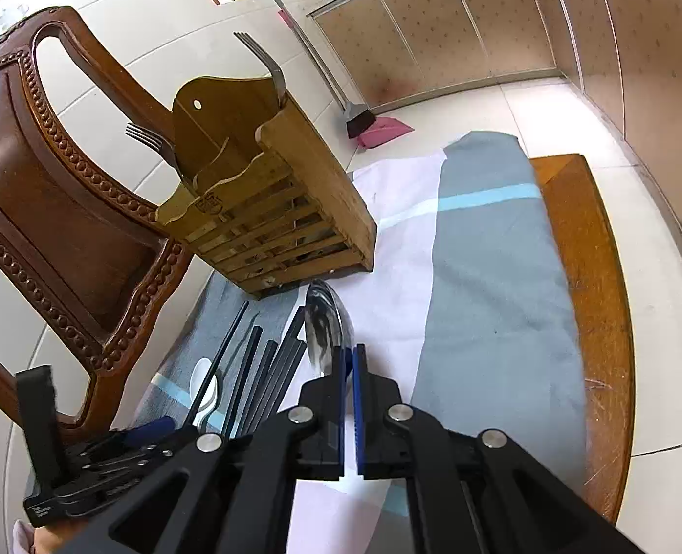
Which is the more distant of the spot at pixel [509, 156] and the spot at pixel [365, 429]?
The spot at pixel [509, 156].
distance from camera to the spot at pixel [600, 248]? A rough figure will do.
About 140 millimetres.
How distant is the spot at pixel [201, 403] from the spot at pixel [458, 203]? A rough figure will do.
About 283 millimetres.
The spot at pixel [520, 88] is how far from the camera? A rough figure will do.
About 1083 millimetres.
